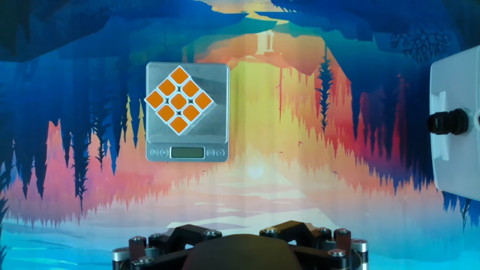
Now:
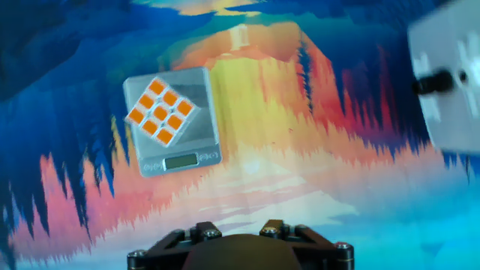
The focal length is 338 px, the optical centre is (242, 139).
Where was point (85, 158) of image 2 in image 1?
[93, 131]
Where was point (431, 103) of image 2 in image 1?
[442, 142]
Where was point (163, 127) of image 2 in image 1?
[178, 115]
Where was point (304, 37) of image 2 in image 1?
[329, 53]
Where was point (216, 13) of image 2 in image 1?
[247, 15]
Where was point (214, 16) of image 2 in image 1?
[245, 17]
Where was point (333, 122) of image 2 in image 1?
[343, 143]
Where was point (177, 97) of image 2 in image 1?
[197, 89]
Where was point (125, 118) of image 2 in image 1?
[142, 100]
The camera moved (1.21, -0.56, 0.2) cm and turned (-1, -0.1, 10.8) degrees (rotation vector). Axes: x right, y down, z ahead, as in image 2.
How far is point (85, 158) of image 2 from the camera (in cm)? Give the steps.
In image 1: (93, 131)
Lens distortion: small
Corrected for the turn = (93, 131) rotated by (1, 0.1, -10.8) degrees = (94, 153)
Parallax in x = 94 - 85 = 9 px, too small to triangulate
Depth by eye ≈ 45.0 cm
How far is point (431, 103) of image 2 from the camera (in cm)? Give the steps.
In image 1: (442, 142)
Lens distortion: small
Corrected for the turn = (442, 142) rotated by (1, 0.1, -10.8) degrees = (439, 98)
Parallax in x = 439 - 431 = 8 px, too small to triangulate
Depth by eye ≈ 42.6 cm
